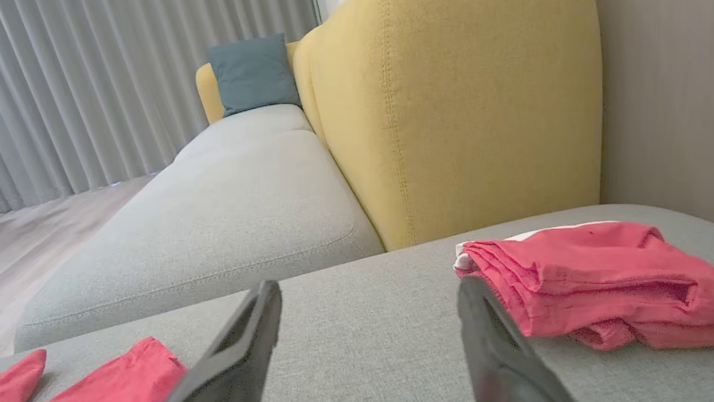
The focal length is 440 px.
**farther from camera: the spot at pixel [25, 93] than the spot at pixel [138, 235]?
A: Yes
B: No**
A

**farther from camera: the spot at pixel [409, 238] than the spot at pixel [264, 301]?
A: Yes
B: No**
A

**farther from camera: the spot at pixel [688, 370] than the spot at pixel [20, 37]?
A: Yes
B: No**
B

**Check whether the distance from the camera to the spot at pixel [158, 24] is below 5 meters.
A: No
B: Yes**
B

**Judging from the image, how far is the spot at pixel [25, 93] from the spot at pixel [138, 235]?
A: 3.456 meters
B: 2.100 meters
C: 5.690 meters**
A

**What's the as-the-crow-flies distance from the spot at pixel [264, 301] to the spot at pixel [409, 238]?
A: 0.532 meters
B: 0.813 meters**
A

**Taking depth into account, what's the distance between the spot at pixel [688, 370] and the spot at pixel [158, 24]?
A: 1.866 meters
B: 3.846 meters
C: 7.926 meters
D: 16.334 meters**
B

